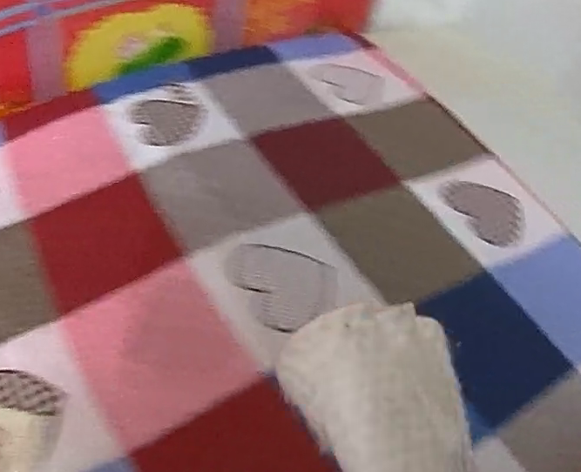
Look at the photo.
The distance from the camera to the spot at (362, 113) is 38.2 cm.
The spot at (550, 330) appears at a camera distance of 27.0 cm.
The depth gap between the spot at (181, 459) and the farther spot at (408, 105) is 19.2 cm.
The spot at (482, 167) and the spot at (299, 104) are 13.6 cm apart.
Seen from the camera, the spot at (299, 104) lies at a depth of 38.0 cm.
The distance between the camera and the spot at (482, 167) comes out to 35.7 cm.
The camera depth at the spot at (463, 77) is 44.8 cm.
